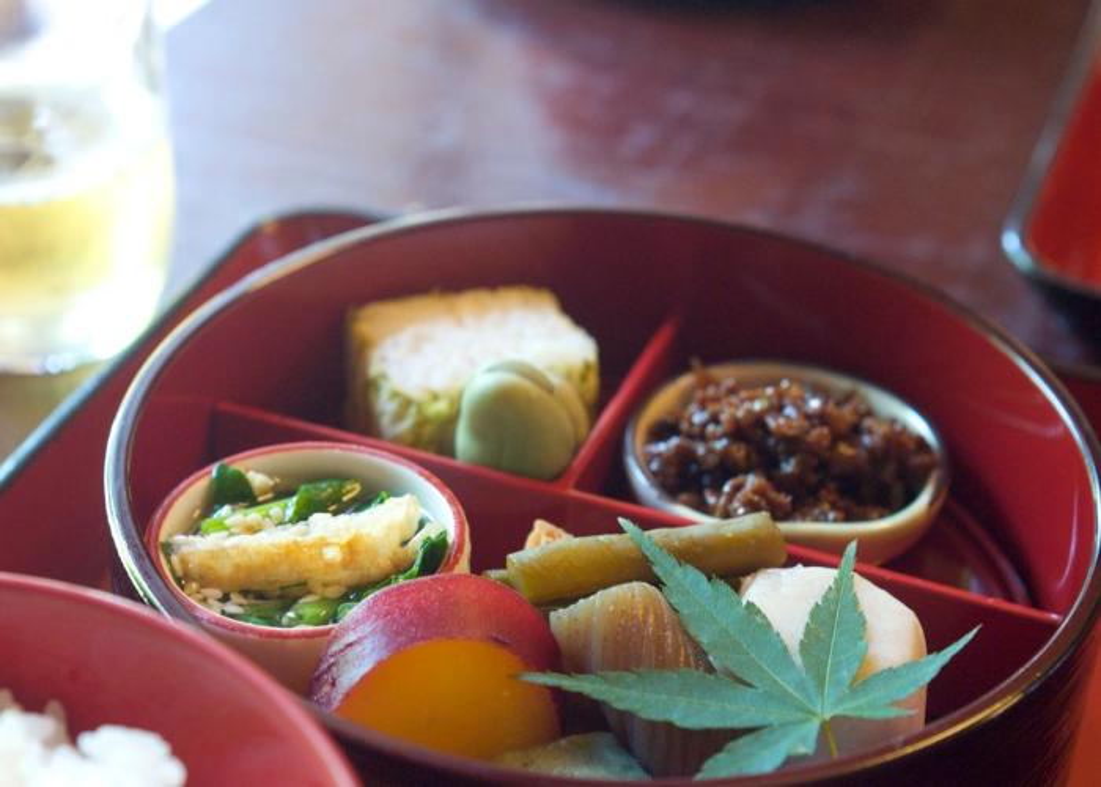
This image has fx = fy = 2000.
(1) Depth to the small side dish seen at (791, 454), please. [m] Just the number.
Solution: 0.379
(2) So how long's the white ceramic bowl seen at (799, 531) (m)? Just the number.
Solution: 0.060
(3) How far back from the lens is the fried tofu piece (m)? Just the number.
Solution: 0.316
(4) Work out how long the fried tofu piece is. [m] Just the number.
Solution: 0.039
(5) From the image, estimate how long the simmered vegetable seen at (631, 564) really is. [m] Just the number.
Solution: 0.044
